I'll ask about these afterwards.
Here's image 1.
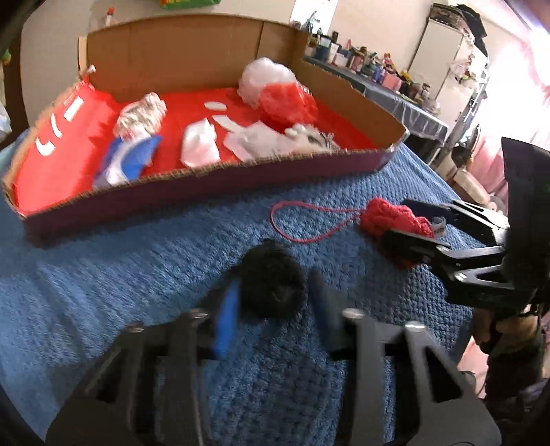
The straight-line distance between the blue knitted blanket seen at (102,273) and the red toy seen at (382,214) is twenty centimetres.
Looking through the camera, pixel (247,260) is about eleven centimetres away.
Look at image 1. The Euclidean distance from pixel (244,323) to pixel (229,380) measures three centimetres.
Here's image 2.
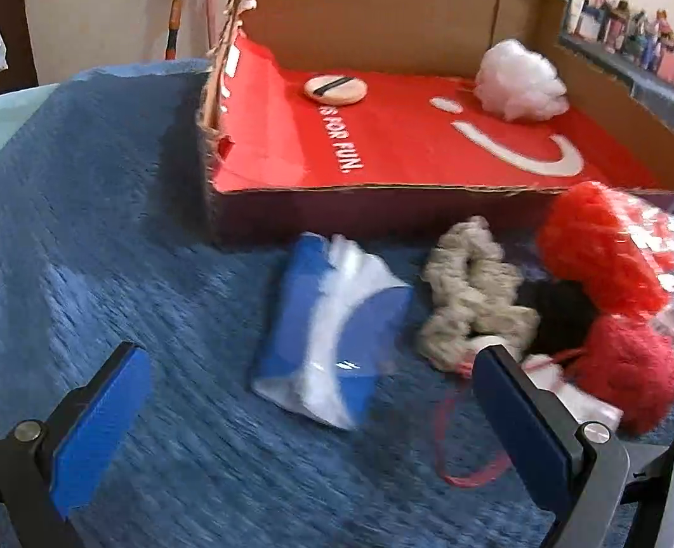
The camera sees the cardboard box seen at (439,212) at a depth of eighteen centimetres.
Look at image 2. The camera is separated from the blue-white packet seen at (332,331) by fourteen centimetres.
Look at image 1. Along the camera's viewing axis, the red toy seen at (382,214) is fifteen centimetres out.
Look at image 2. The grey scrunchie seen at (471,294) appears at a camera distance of fifteen centimetres.
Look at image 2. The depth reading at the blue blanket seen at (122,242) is seventeen centimetres.
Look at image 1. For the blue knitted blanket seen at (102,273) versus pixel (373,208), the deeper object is pixel (373,208).
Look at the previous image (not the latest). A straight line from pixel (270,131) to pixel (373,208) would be thirteen centimetres long.
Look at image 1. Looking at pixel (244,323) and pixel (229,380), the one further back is pixel (244,323).
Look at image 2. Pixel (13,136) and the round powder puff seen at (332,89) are twenty-nine centimetres apart.
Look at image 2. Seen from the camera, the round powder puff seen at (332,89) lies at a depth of thirty centimetres.
